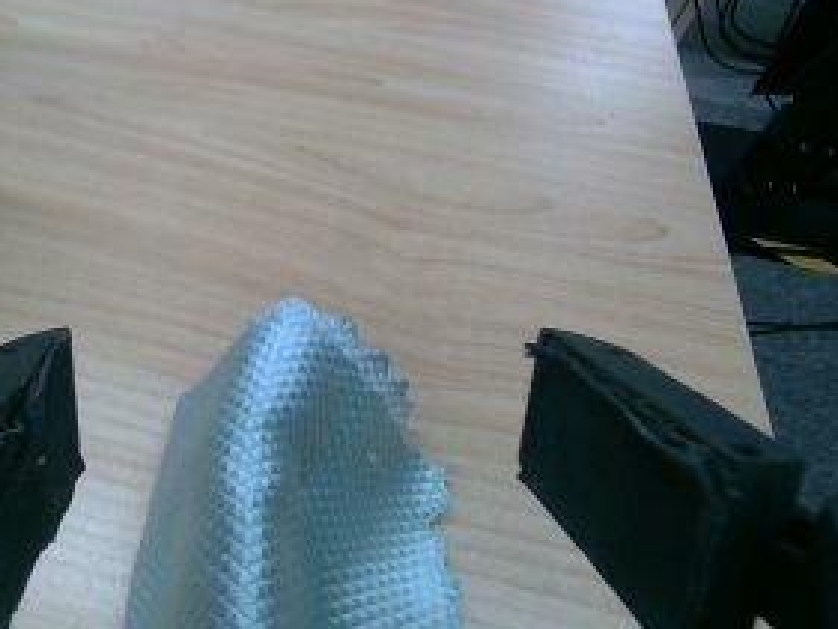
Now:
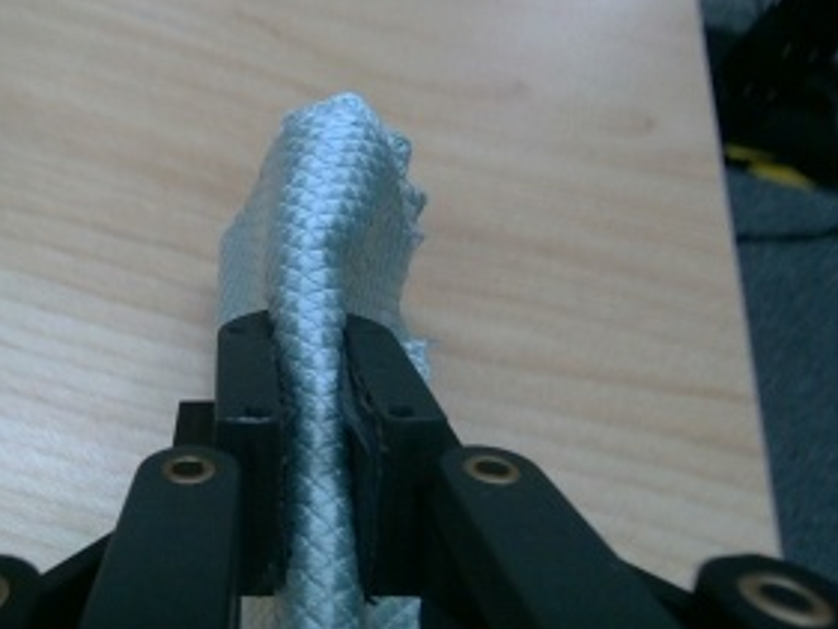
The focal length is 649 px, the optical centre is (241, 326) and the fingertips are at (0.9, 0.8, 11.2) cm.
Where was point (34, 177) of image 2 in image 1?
[141, 287]
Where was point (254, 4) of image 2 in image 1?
[314, 140]
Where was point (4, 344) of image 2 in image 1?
[124, 425]
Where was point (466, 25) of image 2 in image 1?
[495, 152]
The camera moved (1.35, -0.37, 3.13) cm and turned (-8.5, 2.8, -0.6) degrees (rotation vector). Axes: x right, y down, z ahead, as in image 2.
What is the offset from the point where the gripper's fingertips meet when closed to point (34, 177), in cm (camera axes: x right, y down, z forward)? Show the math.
Same point in image 1: (141, 287)
Lens distortion: small
Without the rotation = (141, 287) rotated by (8.5, -2.8, 0.6) degrees = (107, 187)
Shift in x = 107 - 34 = 73 px
Pixels from centre = 107 - 241 = -134 px
Depth = (focal length · move right - pixels from centre · move ahead) / shift = (649 · 1.35 - (-134) · 3.13) / 73 = (876.15 - (-419.42)) / 73 = 1295.57 / 73 = 17.7 cm
Right of the camera = (x - centre x) · depth / focal length = (34 - 241) · 17.7 / 649 = -5.6 cm
Down from the camera = (y - centre y) · depth / focal length = (177 - 326) · 17.7 / 649 = -4.1 cm
Offset = (right, down, depth) - fingertips = (-5.6, -4.1, 17.7) - (0.9, 0.8, 11.2) = (-6.5, -4.9, 6.5) cm
Would the fingertips close on that exact spot? no
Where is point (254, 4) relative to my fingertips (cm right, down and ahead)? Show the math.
Same point in image 1: (314, 140)
Lens distortion: small
Without the rotation = (314, 140) rotated by (8.5, -2.8, 0.6) degrees = (288, 32)
Shift in x = 288 - 254 = 34 px
Pixels from centre = 288 - 241 = 47 px
Depth = (focal length · move right - pixels from centre · move ahead) / shift = (649 · 1.35 - 47 · 3.13) / 34 = (876.15 - 147.11) / 34 = 729.04 / 34 = 21.4 cm
Right of the camera = (x - centre x) · depth / focal length = (254 - 241) · 21.4 / 649 = 0.4 cm
Down from the camera = (y - centre y) · depth / focal length = (4 - 326) · 21.4 / 649 = -10.6 cm
Offset = (right, down, depth) - fingertips = (0.4, -10.6, 21.4) - (0.9, 0.8, 11.2) = (-0.5, -11.4, 10.2) cm
Would the fingertips close on that exact spot? no
